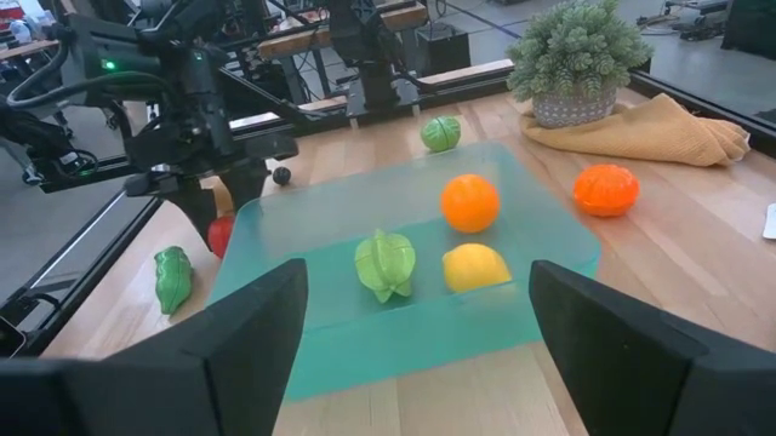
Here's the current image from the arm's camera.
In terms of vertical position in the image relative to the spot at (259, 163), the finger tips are further down.
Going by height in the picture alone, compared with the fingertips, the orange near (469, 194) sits higher.
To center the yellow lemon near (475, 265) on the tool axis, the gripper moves 5.5 cm right and 8.1 cm down.
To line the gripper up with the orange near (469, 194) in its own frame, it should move 6.3 cm right and 5.0 cm down.
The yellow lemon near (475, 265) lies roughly 19.0 cm from the fingertips.
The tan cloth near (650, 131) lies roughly 41.9 cm from the fingertips.
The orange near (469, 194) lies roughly 25.2 cm from the fingertips.
